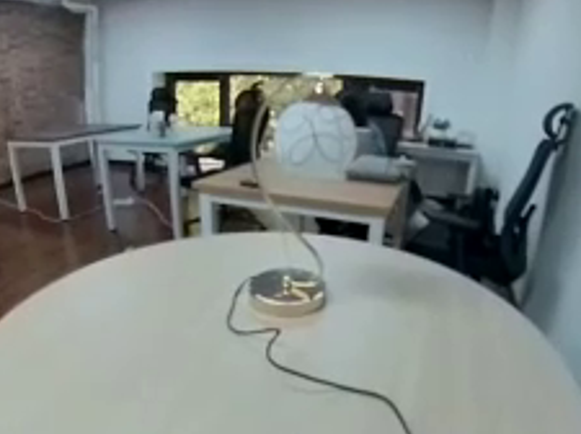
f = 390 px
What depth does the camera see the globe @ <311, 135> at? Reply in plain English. Along the camera's viewing axis, the globe @ <311, 135> is 54.0 centimetres out.
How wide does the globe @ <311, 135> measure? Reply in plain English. The breadth of the globe @ <311, 135> is about 11.8 centimetres.
